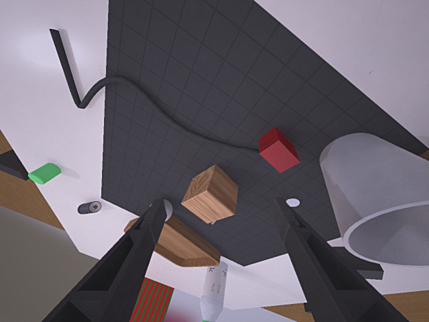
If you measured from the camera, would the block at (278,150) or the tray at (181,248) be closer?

block

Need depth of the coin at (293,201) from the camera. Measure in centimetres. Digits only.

21.5

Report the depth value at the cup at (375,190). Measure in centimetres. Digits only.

9.2

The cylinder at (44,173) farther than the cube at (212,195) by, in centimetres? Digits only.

10.8

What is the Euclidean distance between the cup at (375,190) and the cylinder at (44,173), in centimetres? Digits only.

45.6

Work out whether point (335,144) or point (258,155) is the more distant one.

point (258,155)

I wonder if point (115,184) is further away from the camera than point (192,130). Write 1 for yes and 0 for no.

1

